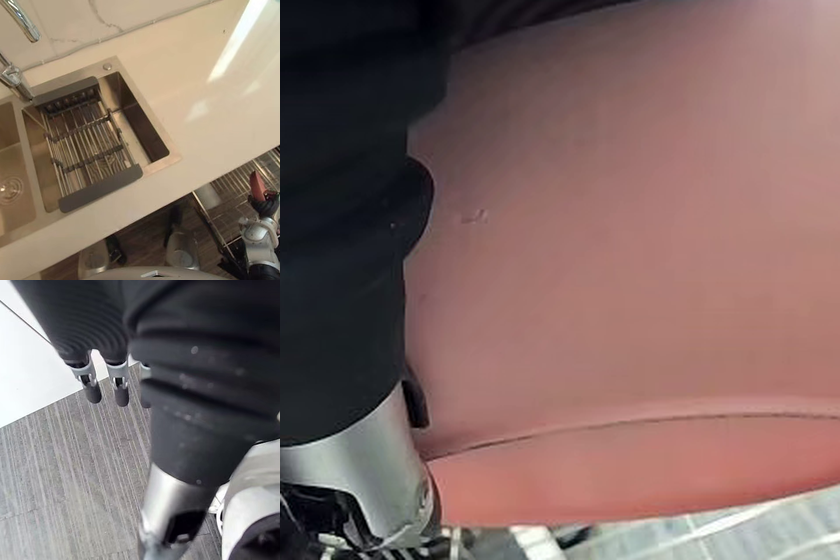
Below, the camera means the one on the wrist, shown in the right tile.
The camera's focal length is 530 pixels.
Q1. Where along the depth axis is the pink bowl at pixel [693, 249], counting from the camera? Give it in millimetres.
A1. About 90 millimetres.

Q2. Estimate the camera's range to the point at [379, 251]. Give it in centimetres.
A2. About 6.4 centimetres.

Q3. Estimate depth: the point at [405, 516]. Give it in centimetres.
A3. About 9.4 centimetres.

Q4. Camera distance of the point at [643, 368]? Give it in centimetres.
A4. About 10.4 centimetres.

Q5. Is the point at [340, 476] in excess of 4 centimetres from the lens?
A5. Yes.

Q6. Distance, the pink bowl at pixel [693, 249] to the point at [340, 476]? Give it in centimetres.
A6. About 6.8 centimetres.

